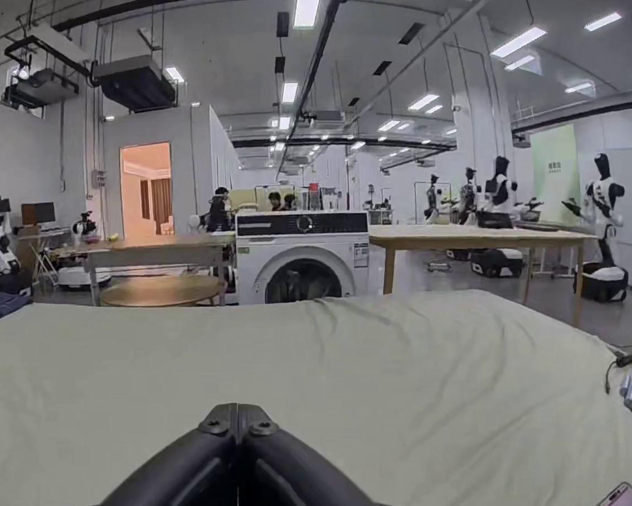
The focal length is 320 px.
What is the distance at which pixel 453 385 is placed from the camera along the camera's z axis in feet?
1.59

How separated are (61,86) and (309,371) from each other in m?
6.31

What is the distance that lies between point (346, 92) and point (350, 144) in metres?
2.14

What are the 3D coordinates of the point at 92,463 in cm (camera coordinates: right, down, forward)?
(-24.9, 25.4, 25.2)

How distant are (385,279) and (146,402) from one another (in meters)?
1.25

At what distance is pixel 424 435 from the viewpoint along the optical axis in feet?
1.20

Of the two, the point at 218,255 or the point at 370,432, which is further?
the point at 218,255

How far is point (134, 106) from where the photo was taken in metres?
5.06

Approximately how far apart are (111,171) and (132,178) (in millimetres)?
675

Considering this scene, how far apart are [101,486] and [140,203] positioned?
7219 mm

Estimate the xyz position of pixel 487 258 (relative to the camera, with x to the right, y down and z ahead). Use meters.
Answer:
(2.266, 0.041, 3.840)

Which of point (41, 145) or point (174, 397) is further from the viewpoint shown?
point (41, 145)

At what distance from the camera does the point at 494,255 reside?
3802 mm

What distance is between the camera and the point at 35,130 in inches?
157.00

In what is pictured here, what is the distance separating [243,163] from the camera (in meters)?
7.98

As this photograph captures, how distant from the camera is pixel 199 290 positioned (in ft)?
5.41

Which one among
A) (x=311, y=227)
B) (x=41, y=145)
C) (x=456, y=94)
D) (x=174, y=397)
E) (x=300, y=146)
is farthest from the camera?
(x=300, y=146)

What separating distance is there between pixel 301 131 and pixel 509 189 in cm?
593.4

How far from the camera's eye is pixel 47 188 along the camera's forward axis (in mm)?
4355

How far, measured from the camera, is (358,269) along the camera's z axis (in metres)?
1.42

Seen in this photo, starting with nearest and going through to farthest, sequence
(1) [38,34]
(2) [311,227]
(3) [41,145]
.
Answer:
(2) [311,227]
(1) [38,34]
(3) [41,145]

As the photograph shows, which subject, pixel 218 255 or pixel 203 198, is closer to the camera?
pixel 218 255

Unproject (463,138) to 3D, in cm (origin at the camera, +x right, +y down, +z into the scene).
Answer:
(325.0, -240.3, 619.6)
